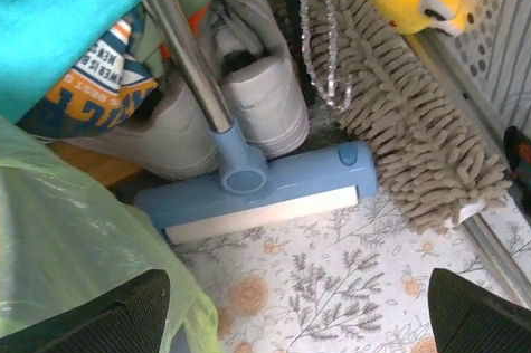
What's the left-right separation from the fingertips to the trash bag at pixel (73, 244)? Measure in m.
0.103 metres to the left.
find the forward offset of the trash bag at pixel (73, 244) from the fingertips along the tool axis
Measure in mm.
38 millimetres.
